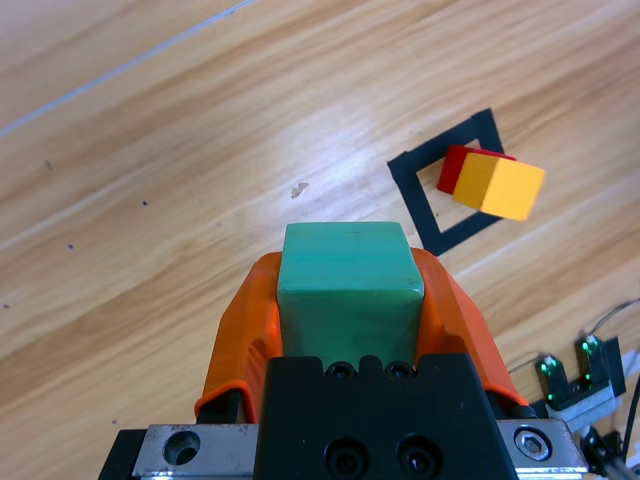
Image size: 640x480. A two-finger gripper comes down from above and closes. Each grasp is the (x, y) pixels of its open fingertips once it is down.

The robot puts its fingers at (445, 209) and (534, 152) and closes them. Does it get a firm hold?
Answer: Yes

